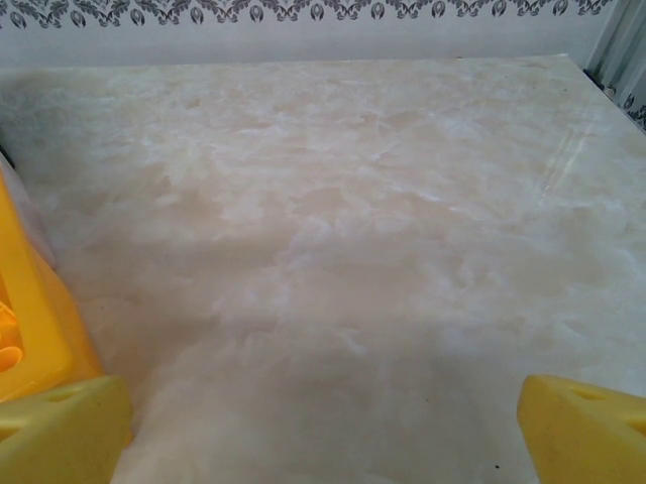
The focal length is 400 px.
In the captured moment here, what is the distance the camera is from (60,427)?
0.230ft

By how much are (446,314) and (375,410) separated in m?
0.064

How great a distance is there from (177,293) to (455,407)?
152 millimetres

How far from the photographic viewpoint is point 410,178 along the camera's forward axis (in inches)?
11.03

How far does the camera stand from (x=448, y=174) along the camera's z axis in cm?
28.3

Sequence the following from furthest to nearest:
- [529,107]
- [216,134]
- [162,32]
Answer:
[162,32] → [529,107] → [216,134]

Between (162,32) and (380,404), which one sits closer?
(380,404)

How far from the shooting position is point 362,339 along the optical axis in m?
0.196

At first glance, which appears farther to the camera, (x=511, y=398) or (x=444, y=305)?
(x=444, y=305)

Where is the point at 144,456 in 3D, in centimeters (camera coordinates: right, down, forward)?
(-7.3, 8.6, 16.2)

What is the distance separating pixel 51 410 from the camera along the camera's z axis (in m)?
0.073

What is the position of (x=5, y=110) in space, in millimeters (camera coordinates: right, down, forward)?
(-289, -124, 358)

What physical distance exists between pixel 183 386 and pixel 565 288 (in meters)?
0.204

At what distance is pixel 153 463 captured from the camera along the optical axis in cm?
16.0

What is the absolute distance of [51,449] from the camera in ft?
0.224

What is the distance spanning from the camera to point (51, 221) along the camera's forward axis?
10.10 inches

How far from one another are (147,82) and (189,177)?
0.566ft

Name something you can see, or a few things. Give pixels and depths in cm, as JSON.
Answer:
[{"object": "orange-yellow bin", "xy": [25, 323], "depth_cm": 11.3}]
